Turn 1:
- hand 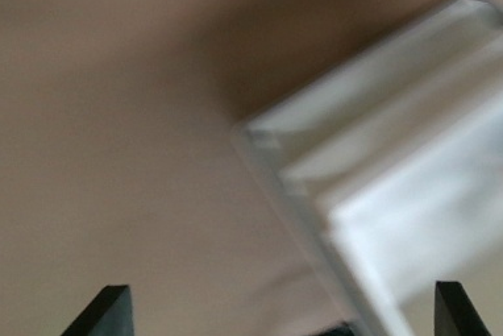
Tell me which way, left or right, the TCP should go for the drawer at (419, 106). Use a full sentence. With the gripper as reference, the drawer at (419, 106) sits to the right.
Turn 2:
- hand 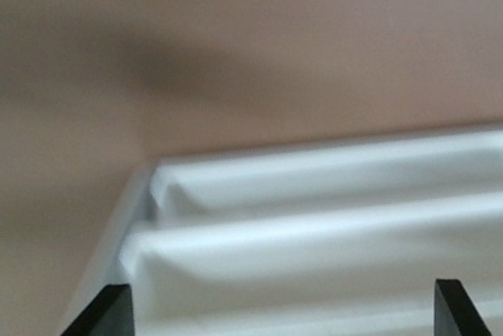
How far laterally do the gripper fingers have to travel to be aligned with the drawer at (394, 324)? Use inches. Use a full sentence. The lateral move that lines the hand up with the drawer at (394, 324) is 1.7 inches right.
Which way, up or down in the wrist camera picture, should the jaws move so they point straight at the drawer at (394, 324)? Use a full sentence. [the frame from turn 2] To line up on the drawer at (394, 324), the camera view shows the gripper should go down.
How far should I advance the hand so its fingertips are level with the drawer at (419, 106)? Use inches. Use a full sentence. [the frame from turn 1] Depth-wise, along the approach, the drawer at (419, 106) lies in front of the fingers by 11.1 inches.
